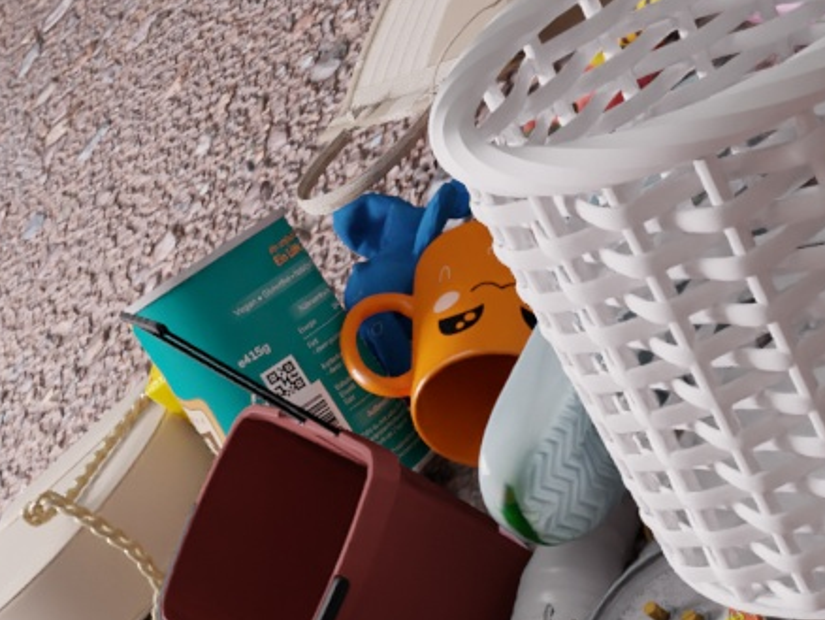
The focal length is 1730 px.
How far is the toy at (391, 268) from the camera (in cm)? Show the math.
Edges: (397, 196), (397, 376)
Actual span ≈ 9.9 cm
Apparent span = 376 - 196 = 180 px
Depth = focal length × actual span / apparent span = 1730 × 9.9 / 180 = 95.2 cm
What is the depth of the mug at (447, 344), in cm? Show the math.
Edges: (349, 307), (477, 463)
Actual span ≈ 9.7 cm
Apparent span = √((477 - 349)² + (463 - 307)²) = 202 px
Depth = focal length × actual span / apparent span = 1730 × 9.7 / 202 = 83.1 cm
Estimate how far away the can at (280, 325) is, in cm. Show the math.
Edges: (262, 221), (418, 467)
Actual span ≈ 14.8 cm
Apparent span = √((418 - 262)² + (467 - 221)²) = 291 px
Depth = focal length × actual span / apparent span = 1730 × 14.8 / 291 = 88.0 cm
